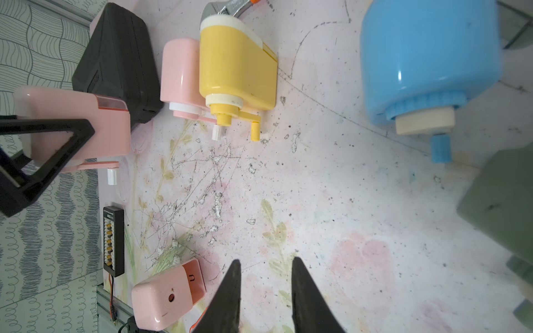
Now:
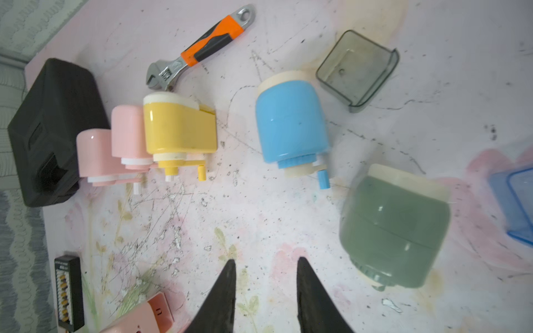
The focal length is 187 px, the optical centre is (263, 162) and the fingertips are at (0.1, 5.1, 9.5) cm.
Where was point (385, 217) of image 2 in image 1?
out of view
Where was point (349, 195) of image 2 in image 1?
[477, 178]
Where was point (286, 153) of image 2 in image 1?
[414, 84]
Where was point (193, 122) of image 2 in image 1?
[254, 62]
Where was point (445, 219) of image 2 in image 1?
out of view
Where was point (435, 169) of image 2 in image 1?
out of view
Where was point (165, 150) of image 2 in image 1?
[221, 89]
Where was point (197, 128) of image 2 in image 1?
[258, 71]
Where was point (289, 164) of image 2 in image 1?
[411, 107]
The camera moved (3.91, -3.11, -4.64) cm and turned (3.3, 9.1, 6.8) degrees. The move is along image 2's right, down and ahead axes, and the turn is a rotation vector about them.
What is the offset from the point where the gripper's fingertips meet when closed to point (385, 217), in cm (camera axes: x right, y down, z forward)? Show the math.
Same point in image 1: out of view, so can't triangulate
Depth by eye ≈ 12.0 cm
Right of the camera ≈ 7.8 cm
Down from the camera ≈ 3.3 cm
Offset = (right, down, depth) - fingertips = (7.8, 3.3, 12.0) - (0.1, 5.1, 9.5) = (7.7, -1.8, 2.5) cm
Is that point where the fingertips would close? no
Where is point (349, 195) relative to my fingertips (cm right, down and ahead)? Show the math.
Same point in image 1: (477, 178)
Lens distortion: small
Without the rotation = (477, 178) rotated by (-3.3, -9.1, -6.8) degrees = (420, 165)
Shift in x = 420 - 349 = 71 px
Pixels from centre = 420 - 263 = 157 px
Depth = (focal length · move right - pixels from centre · move ahead) / shift = (187 · 3.91 - 157 · (-4.64)) / 71 = (731.17 - (-728.48)) / 71 = 1459.65 / 71 = 20.6 cm
Right of the camera ≈ 9.5 cm
Down from the camera ≈ 3.3 cm
Offset = (right, down, depth) - fingertips = (9.5, 3.3, 20.6) - (0.1, 5.1, 9.5) = (9.4, -1.8, 11.1) cm
Is that point where the fingertips would close? no
